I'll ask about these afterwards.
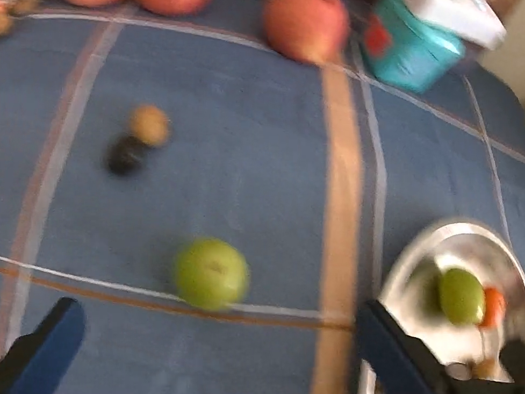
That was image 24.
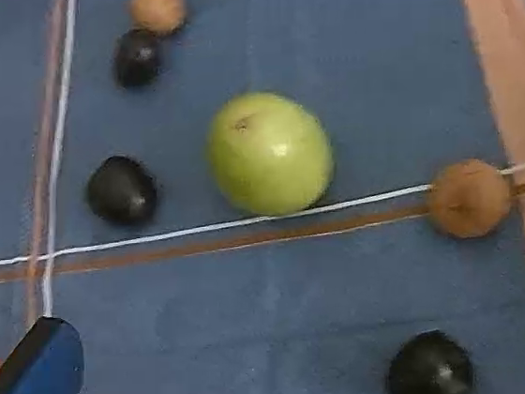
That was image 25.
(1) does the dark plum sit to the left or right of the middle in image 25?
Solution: right
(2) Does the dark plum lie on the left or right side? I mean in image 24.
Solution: left
